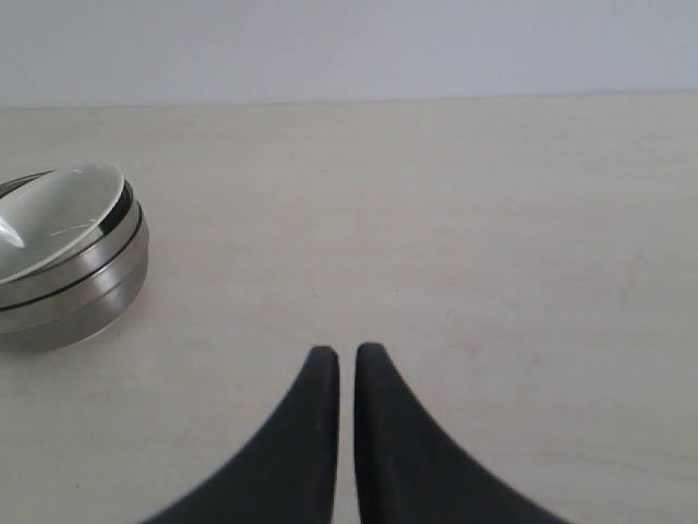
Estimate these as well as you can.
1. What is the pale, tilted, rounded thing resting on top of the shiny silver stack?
A bowl
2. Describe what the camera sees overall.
A pale wooden-looking surface stretches across the view, with a plain light wall behind it. A few nested bowls sit at the left edge, with a whitish one tilted on top of silver ones. Two dark gripper fingers reach in from the bottom, and the rest of the surface is empty.
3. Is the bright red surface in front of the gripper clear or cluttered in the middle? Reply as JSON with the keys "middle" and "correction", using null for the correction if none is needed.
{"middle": "clear", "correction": "The surface is pale beige, not bright red."}
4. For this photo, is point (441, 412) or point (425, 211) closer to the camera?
point (441, 412)
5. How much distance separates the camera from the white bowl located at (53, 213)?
16.1 inches
